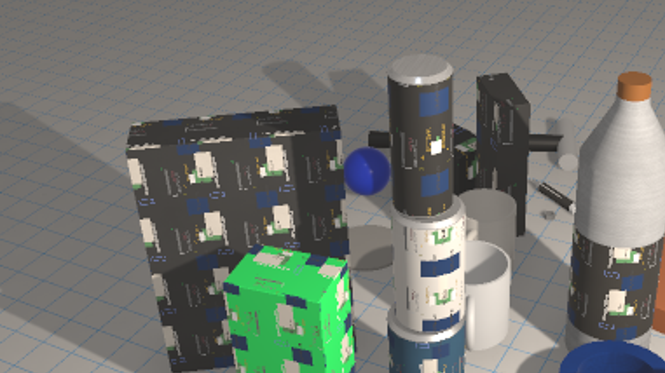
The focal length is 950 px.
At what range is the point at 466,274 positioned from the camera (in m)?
1.053

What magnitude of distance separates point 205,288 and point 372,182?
0.363m

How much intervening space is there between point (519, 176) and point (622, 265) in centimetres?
26.2

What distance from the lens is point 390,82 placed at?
2.485 feet

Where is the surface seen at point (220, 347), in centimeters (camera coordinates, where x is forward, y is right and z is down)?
(99.8, -11.6, 16.9)

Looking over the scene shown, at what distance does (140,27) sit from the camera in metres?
1.890

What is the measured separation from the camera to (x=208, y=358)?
1.004 m

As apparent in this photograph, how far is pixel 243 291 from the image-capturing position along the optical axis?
841 mm

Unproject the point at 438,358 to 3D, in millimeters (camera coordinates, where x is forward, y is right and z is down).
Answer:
(875, 99, 160)

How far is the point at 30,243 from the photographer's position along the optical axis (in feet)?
4.094

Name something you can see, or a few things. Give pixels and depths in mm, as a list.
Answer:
- bottle (620, 220): 868 mm
- box (503, 140): 1106 mm
- can (430, 269): 825 mm

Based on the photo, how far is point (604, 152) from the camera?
2.802 ft

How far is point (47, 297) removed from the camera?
1.144 m
